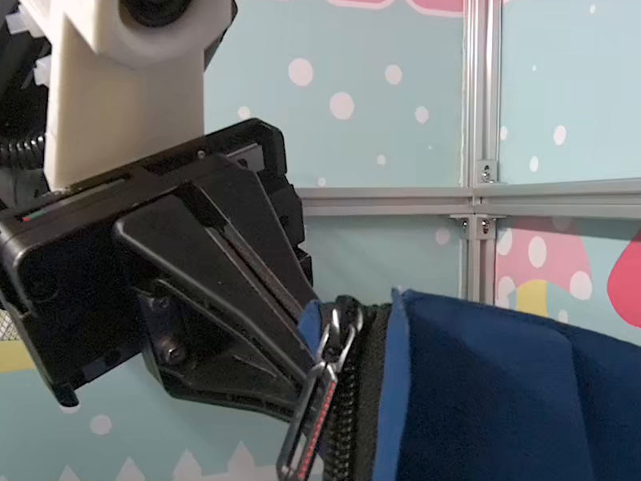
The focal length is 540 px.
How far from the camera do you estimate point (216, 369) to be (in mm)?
178

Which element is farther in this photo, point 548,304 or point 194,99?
point 548,304

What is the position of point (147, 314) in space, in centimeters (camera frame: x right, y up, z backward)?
(-5.2, -2.2, -16.9)

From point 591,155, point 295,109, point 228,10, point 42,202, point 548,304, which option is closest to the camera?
point 228,10

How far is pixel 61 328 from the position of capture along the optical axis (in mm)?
162

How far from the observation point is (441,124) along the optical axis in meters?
0.663

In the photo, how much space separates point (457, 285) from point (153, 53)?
1.933ft

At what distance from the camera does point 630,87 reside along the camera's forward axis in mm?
452

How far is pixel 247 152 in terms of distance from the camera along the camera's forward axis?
19.9cm

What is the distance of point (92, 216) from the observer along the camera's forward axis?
6.13 inches

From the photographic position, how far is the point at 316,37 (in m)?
0.625

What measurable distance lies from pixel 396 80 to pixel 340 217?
0.166 meters

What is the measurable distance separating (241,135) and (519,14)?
512mm

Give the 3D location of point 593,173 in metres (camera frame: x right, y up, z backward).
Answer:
(0.261, 0.059, -0.494)

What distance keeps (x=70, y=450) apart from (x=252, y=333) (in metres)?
0.539

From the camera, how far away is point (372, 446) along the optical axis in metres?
0.099

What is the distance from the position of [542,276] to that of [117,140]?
1.649 feet

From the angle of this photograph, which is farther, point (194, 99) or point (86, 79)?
point (194, 99)

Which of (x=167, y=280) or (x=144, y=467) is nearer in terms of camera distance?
(x=167, y=280)

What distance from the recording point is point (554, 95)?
21.52 inches

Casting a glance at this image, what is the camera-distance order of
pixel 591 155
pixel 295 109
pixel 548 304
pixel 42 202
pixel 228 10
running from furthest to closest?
pixel 295 109 > pixel 548 304 > pixel 591 155 > pixel 42 202 > pixel 228 10

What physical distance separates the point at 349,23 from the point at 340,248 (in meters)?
0.237

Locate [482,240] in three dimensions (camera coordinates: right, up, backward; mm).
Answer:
(202, -2, -649)
